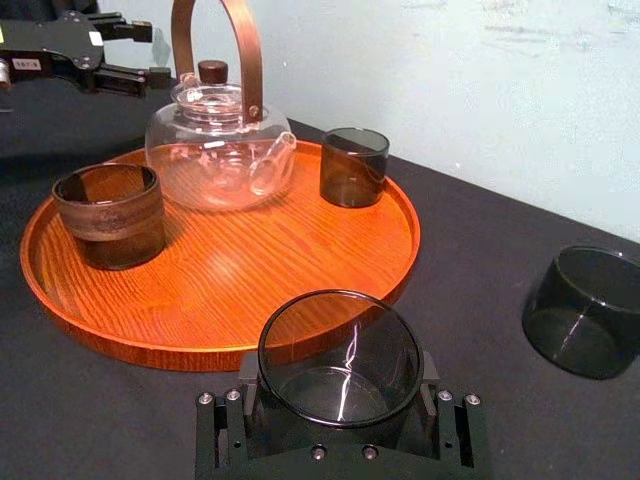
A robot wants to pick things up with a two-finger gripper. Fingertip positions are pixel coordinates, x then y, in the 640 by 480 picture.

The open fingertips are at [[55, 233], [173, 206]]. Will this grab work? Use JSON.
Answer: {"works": true}

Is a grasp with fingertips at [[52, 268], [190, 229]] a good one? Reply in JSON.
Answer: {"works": false, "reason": "slips"}

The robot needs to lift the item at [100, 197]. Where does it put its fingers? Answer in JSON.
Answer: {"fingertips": [[49, 230], [176, 203]]}

